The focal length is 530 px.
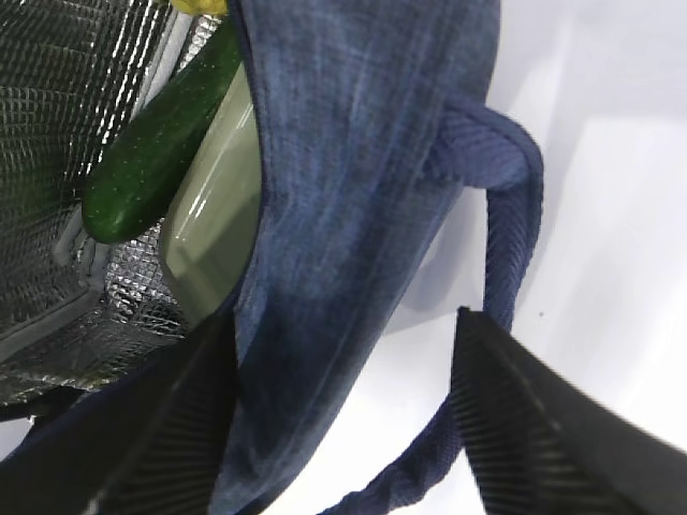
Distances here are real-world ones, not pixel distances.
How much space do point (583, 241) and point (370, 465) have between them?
149 mm

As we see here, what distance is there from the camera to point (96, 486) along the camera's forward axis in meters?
0.060

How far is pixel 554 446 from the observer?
70mm

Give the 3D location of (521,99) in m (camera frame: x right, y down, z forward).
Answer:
(0.077, -0.061, 0.233)

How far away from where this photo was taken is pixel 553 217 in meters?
0.221

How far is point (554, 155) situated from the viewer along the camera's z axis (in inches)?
8.78

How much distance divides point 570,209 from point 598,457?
0.548ft

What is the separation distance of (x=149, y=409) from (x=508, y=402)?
0.057 meters

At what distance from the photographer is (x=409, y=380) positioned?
25.5 cm

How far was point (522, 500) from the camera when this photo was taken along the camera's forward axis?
8.2cm

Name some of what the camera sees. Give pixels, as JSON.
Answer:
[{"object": "lunch box", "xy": [216, 204]}, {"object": "cucumber", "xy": [162, 135]}]

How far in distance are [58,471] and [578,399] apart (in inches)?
2.89

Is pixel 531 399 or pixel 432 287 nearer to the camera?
pixel 531 399

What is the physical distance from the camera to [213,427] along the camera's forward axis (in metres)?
0.104

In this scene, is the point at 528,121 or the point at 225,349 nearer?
the point at 225,349

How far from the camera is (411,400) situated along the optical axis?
254mm

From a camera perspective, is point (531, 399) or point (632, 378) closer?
point (531, 399)

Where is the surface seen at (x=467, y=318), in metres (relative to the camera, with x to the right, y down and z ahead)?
(0.026, 0.017, 0.113)
